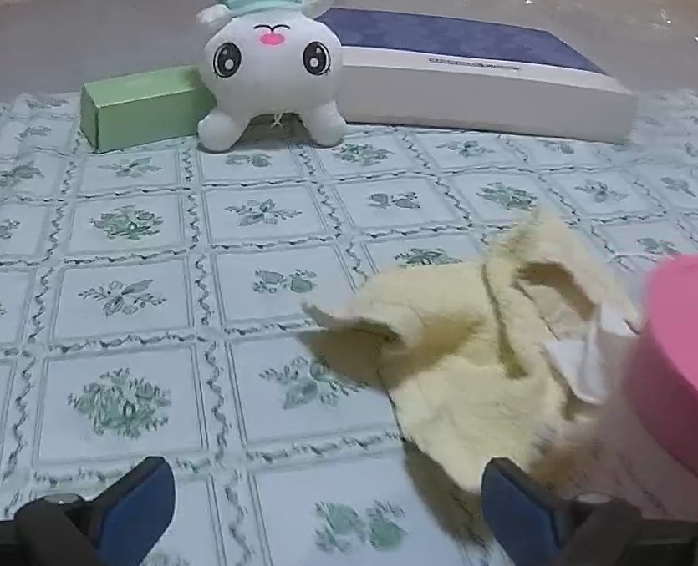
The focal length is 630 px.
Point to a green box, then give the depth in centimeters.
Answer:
[139,106], 51.5 centimeters

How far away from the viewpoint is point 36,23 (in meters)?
0.883

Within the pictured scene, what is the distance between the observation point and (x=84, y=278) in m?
0.373

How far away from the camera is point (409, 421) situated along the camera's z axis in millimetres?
295

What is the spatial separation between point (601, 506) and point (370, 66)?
1.756 feet

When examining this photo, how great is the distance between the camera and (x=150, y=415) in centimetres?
29.1

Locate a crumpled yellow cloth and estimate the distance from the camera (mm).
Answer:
[480, 331], 337 mm

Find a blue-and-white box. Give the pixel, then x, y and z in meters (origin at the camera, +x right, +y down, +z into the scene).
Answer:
[480, 77], at (0.129, -0.203, 0.582)

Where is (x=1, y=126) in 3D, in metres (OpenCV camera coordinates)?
(-0.349, -0.163, 0.547)

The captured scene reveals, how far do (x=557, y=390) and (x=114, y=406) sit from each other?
22.3cm

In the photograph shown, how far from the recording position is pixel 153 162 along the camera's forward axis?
0.504 metres

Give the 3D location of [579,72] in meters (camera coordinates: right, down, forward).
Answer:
(0.257, -0.237, 0.636)

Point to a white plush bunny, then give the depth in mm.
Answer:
[267,48], 490 mm

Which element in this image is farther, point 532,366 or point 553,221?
point 553,221

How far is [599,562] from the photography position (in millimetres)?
73

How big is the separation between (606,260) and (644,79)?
1.913ft

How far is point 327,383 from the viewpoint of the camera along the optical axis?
31.9cm

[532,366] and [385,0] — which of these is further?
[385,0]

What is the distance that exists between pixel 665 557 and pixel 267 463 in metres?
0.216

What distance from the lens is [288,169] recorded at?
1.685ft

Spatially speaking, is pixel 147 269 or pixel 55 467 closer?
pixel 55 467
